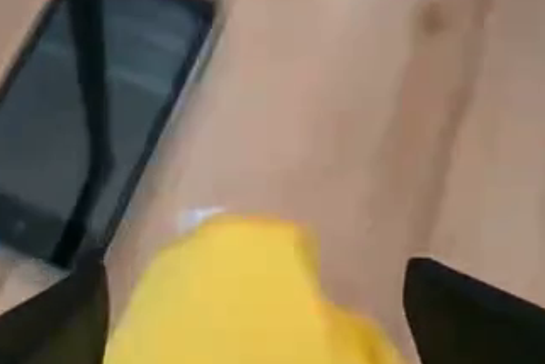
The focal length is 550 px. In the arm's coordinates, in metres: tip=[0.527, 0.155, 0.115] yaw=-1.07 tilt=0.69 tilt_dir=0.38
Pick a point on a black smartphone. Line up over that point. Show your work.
Black smartphone: at (85, 108)
Spot straight below the gripper: (208, 339)
Error right in the image ≈ -0.056 m
Error up in the image ≈ 0.099 m
Image right, in the arm's axes = (cos(yaw), sin(yaw)) = (cos(-1.07), sin(-1.07)) = (0.480, -0.877)
Image up, in the arm's axes = (-sin(yaw), cos(yaw)) = (0.877, 0.480)
Move = error right × image right + error up × image up = -0.056 × (0.480, -0.877) + 0.099 × (0.877, 0.480) = (0.060, 0.097) m
New position = tip + move = (0.527, 0.155) + (0.060, 0.097) = (0.587, 0.252) m
Length of the move = √(0.060² + 0.097²) = 0.114 m
Lined up already (within 0.02 m)? 0.114 ≥ 0.02, so no
